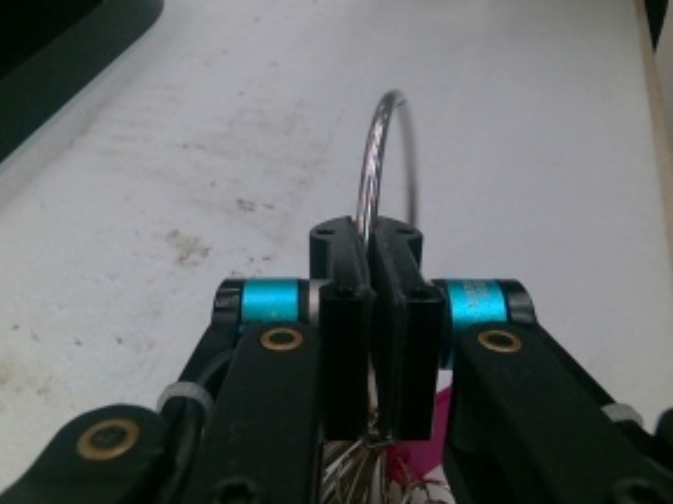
Q1. Of the surface at [495, 52] and the pink tag at [420, 458], which lies nearer to the camera?
A1. The pink tag at [420, 458].

Q2. how far the pink tag at [420, 458] from the surface at [113, 355]
A2. Approx. 105 mm.

Q3. How far back from the lens is the surface at [427, 467]?
A3. Approx. 129 mm.

Q4. Tell me how far into the scene the surface at [411, 212] sits, measured from the camera.
A4. Approx. 197 mm.

Q5. Between the surface at [563, 162] and the surface at [385, 298], how far is it?
A5. Approx. 172 mm.

Q6. Is the gap between the camera and the surface at [113, 355] smaller than 92 mm? Yes or no?
A6. No.

Q7. What's the depth of the surface at [385, 298] in this frame?
A7. Approx. 90 mm.

Q8. Estimate depth: the surface at [195, 409].
A8. Approx. 67 mm.

